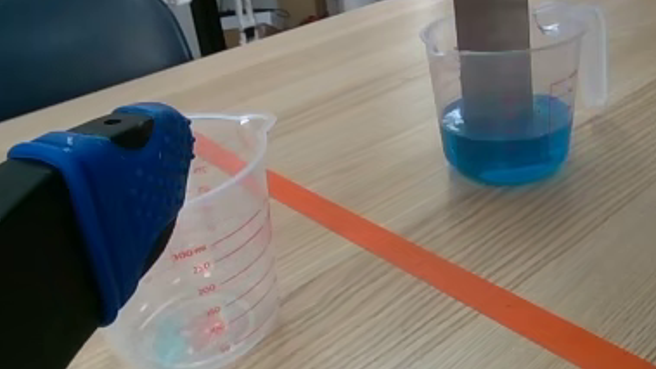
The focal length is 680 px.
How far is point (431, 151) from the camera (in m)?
0.458
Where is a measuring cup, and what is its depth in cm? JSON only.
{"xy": [502, 103], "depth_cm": 37.6}
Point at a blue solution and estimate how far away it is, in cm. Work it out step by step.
Location: (530, 151)
Edge pixels: (443, 147), (572, 136)
Size in pixels = sqrt((572 - 443)^2 + (147 - 136)^2) = 129 px
Physical size: about 7.7 cm
Depth = focal length * physical size / size in pixels = 680 * 7.7 / 129 = 40.6 cm
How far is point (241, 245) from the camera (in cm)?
26.6
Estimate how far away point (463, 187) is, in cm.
40.8
